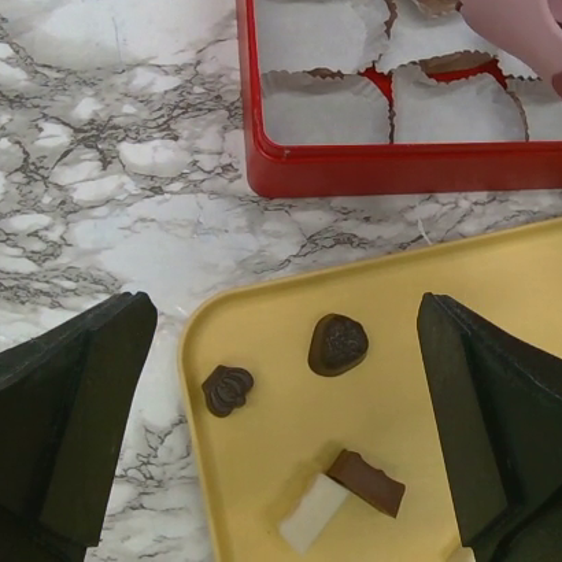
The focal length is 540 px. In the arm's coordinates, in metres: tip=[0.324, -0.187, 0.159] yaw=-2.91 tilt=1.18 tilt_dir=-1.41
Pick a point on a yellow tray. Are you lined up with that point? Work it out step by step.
Yellow tray: pixel (507, 267)
Where the gripper would land if it went straight down: (247, 353)
Gap right in the image ~ 0.152 m
Gap up in the image ~ 0.051 m
Image right, in the arm's axes = (cos(yaw), sin(yaw)) = (cos(-2.91), sin(-2.91)) = (-0.973, -0.230)
Image up, in the arm's axes = (-sin(yaw), cos(yaw)) = (0.230, -0.973)
Move = gap right * image right + gap up * image up = 0.152 * (-0.973, -0.230) + 0.051 * (0.230, -0.973) = (-0.136, -0.085) m
New position = tip + move = (0.324, -0.187) + (-0.136, -0.085) = (0.188, -0.272) m
Distance to move = sqrt((-0.136)**2 + (-0.085)**2) = 0.160 m
Lined up (within 0.02 m)? 0.160 >= 0.02, so no
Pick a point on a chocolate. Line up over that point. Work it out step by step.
Chocolate: pixel (337, 343)
Where the gripper would land if it went straight down: (247, 353)
Gap right in the image ~ 0.044 m
Gap up in the image ~ 0.004 m
Image right, in the arm's axes = (cos(yaw), sin(yaw)) = (cos(-2.91), sin(-2.91)) = (-0.973, -0.230)
Image up, in the arm's axes = (-sin(yaw), cos(yaw)) = (0.230, -0.973)
Move = gap right * image right + gap up * image up = 0.044 * (-0.973, -0.230) + 0.004 * (0.230, -0.973) = (-0.042, -0.014) m
New position = tip + move = (0.324, -0.187) + (-0.042, -0.014) = (0.282, -0.201) m
Distance to move = sqrt((-0.042)**2 + (-0.014)**2) = 0.044 m
Lined up to begin with (within 0.02 m)? 0.044 >= 0.02, so no
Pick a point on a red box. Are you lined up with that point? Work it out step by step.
Red box: pixel (439, 167)
Where the gripper would land if it went straight down: (247, 353)
Gap right in the image ~ 0.095 m
Gap up in the image ~ 0.094 m
Image right, in the arm's axes = (cos(yaw), sin(yaw)) = (cos(-2.91), sin(-2.91)) = (-0.973, -0.230)
Image up, in the arm's axes = (-sin(yaw), cos(yaw)) = (0.230, -0.973)
Move = gap right * image right + gap up * image up = 0.095 * (-0.973, -0.230) + 0.094 * (0.230, -0.973) = (-0.071, -0.113) m
New position = tip + move = (0.324, -0.187) + (-0.071, -0.113) = (0.253, -0.300) m
Distance to move = sqrt((-0.071)**2 + (-0.113)**2) = 0.133 m
Lined up (within 0.02 m)? 0.133 >= 0.02, so no
